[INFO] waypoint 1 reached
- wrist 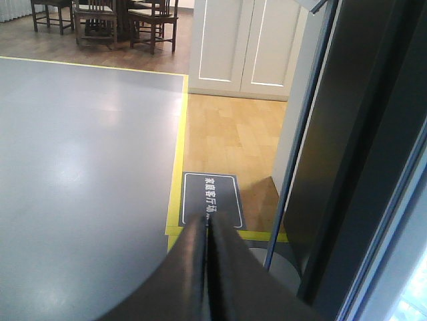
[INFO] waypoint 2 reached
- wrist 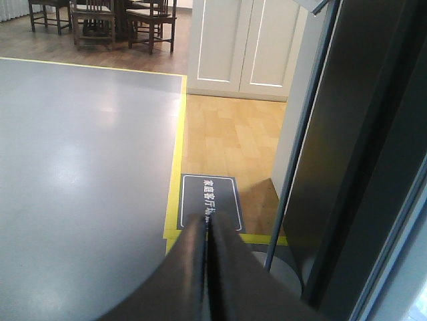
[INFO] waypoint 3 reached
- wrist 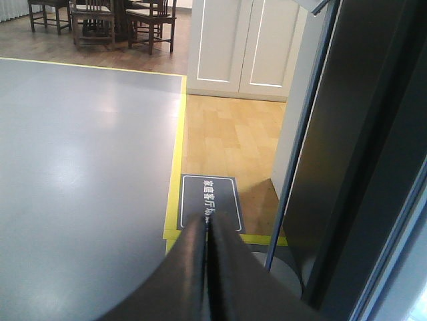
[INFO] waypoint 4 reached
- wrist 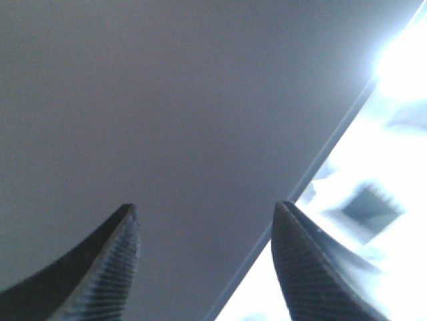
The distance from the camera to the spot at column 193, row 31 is 0.31 m.
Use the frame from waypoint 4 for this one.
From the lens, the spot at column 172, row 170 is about 0.32 m away.
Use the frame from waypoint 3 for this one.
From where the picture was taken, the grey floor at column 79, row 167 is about 1.81 m away.
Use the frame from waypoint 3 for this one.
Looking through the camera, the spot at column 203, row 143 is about 2.17 m away.
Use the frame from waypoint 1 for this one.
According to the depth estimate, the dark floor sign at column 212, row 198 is 1.66 m from the camera.
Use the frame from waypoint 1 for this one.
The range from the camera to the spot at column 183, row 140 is 2.19 m.
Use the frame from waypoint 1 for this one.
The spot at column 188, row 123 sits 2.44 m from the camera.
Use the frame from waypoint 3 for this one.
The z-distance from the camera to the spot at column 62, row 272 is 1.21 m.
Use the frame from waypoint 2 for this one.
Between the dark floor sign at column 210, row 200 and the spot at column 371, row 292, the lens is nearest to the spot at column 371, row 292.
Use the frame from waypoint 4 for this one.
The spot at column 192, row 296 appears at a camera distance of 0.33 m.
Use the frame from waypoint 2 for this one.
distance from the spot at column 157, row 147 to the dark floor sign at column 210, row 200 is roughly 0.60 m
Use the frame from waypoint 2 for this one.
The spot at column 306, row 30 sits 1.51 m from the camera.
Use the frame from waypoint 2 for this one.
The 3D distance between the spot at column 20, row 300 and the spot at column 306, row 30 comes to 1.55 m.
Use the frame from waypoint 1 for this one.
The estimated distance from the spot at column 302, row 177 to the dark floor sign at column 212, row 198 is 0.52 m.
